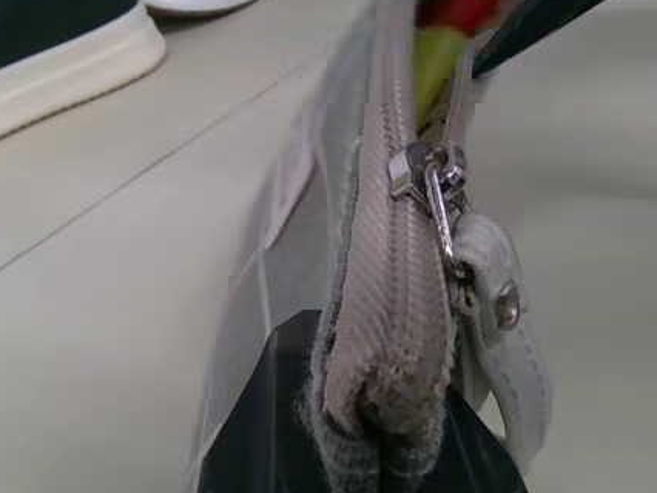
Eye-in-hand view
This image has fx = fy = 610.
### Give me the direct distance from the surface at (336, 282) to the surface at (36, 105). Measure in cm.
35.5 centimeters.

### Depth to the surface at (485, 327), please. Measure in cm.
7.8 centimeters.

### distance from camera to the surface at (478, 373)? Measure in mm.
84 millimeters.

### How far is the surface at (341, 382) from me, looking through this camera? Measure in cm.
6.0 centimeters.

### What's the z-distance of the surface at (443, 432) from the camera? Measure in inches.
2.6 inches.

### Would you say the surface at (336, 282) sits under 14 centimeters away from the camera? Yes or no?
Yes.

